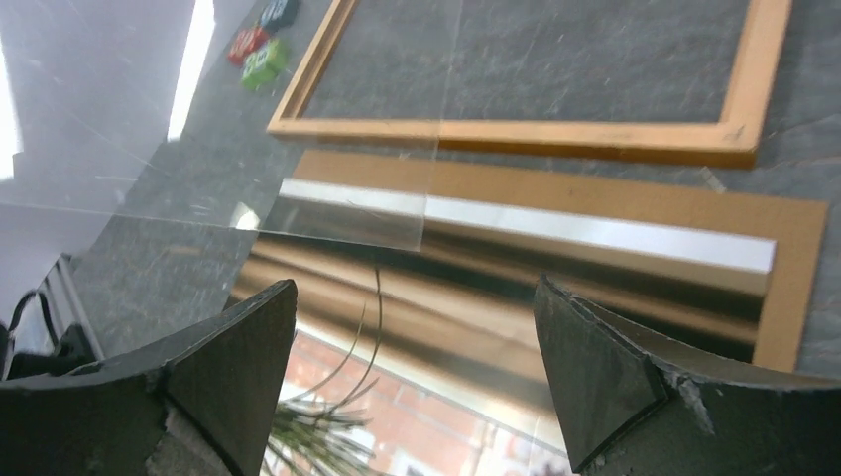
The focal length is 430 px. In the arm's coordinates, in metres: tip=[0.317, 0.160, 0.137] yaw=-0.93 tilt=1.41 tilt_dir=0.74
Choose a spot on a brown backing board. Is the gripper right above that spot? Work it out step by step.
Brown backing board: at (786, 220)
Where the gripper would land: (523, 358)
Error right in the image ≈ 0.138 m
Error up in the image ≈ 0.050 m
Image right, in the arm's axes = (cos(yaw), sin(yaw)) = (cos(-0.93), sin(-0.93)) = (0.598, -0.802)
Image up, in the arm's axes = (-sin(yaw), cos(yaw)) = (0.802, 0.598)
Move = error right × image right + error up × image up = 0.138 × (0.598, -0.802) + 0.050 × (0.802, 0.598) = (0.123, -0.081) m
Target = tip + move = (0.317, 0.160) + (0.123, -0.081) = (0.440, 0.079) m
Length of the move = √(0.123² + (-0.081)²) = 0.147 m
Lined up (within 0.02 m)? 0.147 ≥ 0.02, so no
